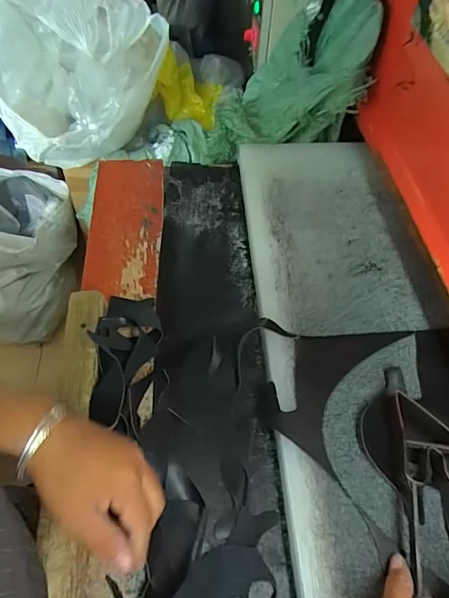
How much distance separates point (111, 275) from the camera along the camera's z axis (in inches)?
23.06

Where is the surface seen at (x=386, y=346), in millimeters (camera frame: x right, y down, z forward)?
(200, 59, 525)

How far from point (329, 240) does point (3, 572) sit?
527 mm

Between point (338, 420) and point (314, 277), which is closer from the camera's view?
point (338, 420)

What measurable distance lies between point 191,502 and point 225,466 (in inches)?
2.00

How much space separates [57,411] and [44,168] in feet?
4.179

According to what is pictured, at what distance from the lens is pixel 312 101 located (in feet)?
2.227

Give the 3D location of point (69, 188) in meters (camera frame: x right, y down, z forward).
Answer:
(-0.521, -0.373, 1.404)

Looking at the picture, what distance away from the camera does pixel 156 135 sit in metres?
1.380

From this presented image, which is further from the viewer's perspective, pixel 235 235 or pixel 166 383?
pixel 235 235

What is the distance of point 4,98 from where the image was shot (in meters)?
1.030

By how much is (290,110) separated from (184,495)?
60.0 cm

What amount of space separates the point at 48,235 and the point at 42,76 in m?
0.555

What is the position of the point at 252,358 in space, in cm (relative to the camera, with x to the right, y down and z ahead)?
(3.6, 7.6, 54.4)

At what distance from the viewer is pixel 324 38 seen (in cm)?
71.1

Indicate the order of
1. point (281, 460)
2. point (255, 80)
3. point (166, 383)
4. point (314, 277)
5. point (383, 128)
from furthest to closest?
point (255, 80) → point (383, 128) → point (314, 277) → point (166, 383) → point (281, 460)

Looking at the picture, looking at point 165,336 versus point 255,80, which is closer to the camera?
point 165,336

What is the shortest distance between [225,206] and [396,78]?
321mm

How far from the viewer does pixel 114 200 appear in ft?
2.144

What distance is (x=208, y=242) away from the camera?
64.5cm

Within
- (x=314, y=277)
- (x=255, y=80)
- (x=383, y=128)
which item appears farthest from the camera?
(x=255, y=80)

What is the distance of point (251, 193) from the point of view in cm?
67.6

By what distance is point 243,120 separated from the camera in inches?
27.39
